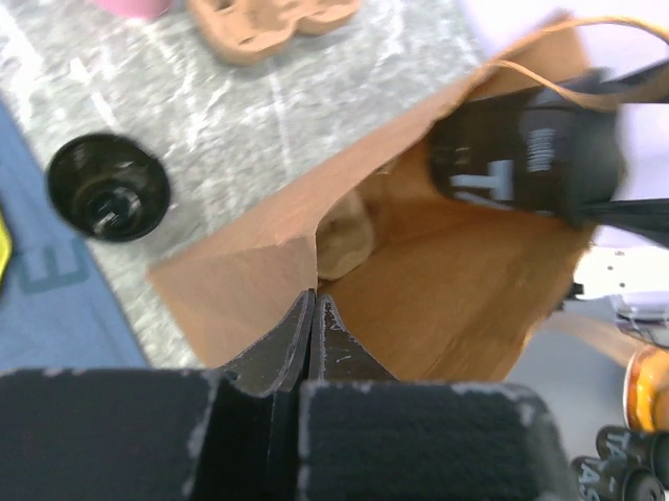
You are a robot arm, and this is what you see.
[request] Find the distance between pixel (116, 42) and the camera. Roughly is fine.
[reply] By my estimate, pixel (116, 42) is 430 mm from the camera.
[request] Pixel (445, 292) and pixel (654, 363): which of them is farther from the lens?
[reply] Checking pixel (445, 292) against pixel (654, 363), the farther from the camera turns out to be pixel (654, 363).
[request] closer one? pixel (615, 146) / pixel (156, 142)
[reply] Comparing how far pixel (615, 146) and pixel (156, 142) are from the camera, the nearer is pixel (615, 146).
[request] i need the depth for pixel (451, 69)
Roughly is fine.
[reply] By my estimate, pixel (451, 69) is 660 mm from the camera.
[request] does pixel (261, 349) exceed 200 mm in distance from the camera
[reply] Nope.
